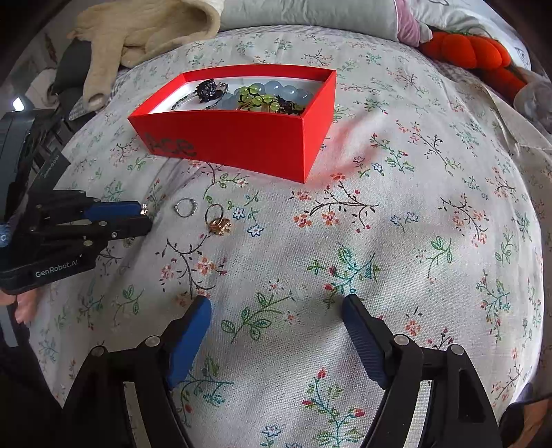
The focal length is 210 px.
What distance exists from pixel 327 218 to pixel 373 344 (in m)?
0.086

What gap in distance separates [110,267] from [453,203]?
11.65 inches

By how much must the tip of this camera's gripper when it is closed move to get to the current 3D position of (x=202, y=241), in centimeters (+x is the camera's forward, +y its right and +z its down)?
(0.8, -5.2, -3.7)

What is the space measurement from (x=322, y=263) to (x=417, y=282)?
6.4cm

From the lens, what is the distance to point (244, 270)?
12.6 centimetres

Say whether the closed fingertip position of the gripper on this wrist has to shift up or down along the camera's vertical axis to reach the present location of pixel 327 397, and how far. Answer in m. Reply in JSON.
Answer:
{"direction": "down", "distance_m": 0.046}

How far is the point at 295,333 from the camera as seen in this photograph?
10.7cm

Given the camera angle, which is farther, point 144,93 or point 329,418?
point 144,93

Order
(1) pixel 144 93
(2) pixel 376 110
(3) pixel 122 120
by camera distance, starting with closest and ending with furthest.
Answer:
(2) pixel 376 110, (3) pixel 122 120, (1) pixel 144 93

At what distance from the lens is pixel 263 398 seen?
9.0 centimetres

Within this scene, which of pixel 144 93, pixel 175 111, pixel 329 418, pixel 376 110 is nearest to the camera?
pixel 329 418

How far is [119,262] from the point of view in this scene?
0.474 ft

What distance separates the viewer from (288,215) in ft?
0.455

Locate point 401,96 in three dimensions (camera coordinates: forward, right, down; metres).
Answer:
(0.199, 0.168, -0.197)

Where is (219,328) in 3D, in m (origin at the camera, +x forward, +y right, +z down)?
(0.109, -0.032, 0.048)

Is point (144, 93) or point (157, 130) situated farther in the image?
point (144, 93)

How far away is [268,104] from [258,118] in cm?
1.3

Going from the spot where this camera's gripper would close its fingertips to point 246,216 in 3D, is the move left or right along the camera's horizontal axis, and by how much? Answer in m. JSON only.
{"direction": "left", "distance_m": 0.022}

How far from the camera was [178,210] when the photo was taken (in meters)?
0.150

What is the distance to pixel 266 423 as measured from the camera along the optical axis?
0.083 meters

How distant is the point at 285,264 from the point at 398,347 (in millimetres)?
78

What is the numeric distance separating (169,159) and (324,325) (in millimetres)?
205

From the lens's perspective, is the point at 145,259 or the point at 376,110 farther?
the point at 376,110

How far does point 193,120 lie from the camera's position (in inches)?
4.97

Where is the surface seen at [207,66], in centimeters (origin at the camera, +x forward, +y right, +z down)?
(32.5, -15.2, -38.4)

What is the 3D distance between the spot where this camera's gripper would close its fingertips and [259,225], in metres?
0.050

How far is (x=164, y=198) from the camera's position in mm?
160
